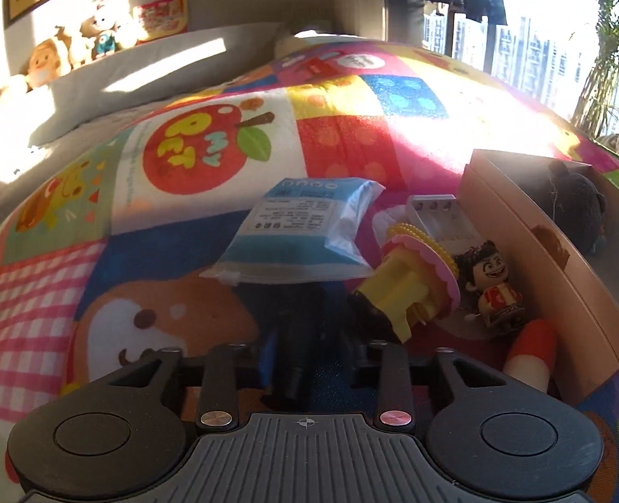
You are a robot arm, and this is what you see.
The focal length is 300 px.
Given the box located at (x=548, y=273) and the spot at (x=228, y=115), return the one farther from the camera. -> the spot at (x=228, y=115)
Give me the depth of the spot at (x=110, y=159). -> 28.5 cm
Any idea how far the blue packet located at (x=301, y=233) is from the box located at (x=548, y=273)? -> 15.7 cm
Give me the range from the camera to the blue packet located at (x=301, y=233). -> 17.5 cm
